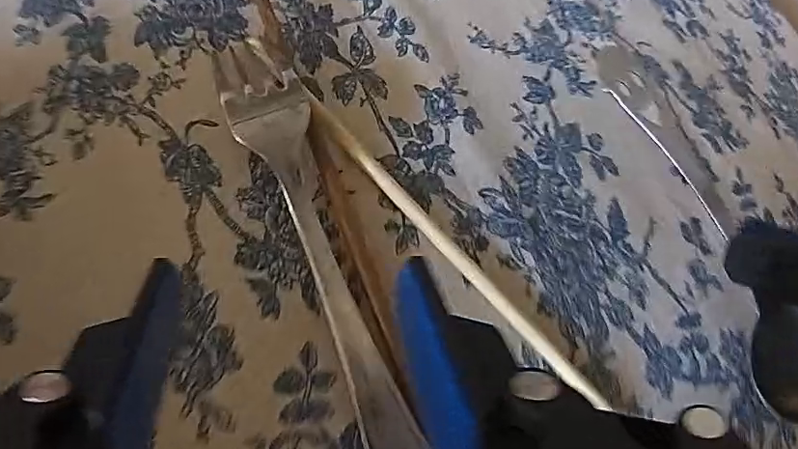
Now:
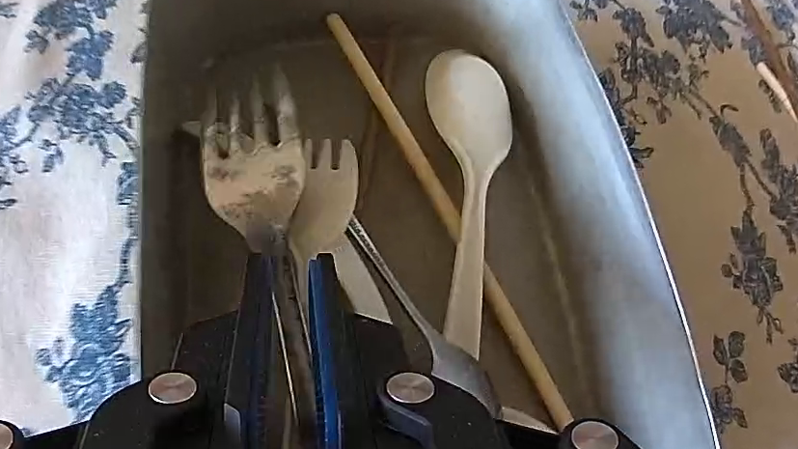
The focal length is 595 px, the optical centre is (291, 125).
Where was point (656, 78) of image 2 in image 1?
[91, 102]
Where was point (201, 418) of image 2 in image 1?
on the gripper
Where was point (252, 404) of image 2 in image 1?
on the gripper
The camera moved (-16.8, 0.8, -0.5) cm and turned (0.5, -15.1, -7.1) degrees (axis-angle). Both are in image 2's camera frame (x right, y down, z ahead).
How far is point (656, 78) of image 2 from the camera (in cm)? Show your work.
Match in image 1: (91, 102)
Lens distortion: too large to triangulate
Depth ≈ 21.6 cm
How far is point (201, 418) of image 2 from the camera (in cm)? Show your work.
Match in image 1: it moves with the camera, so can't triangulate
Depth ≈ 7.6 cm
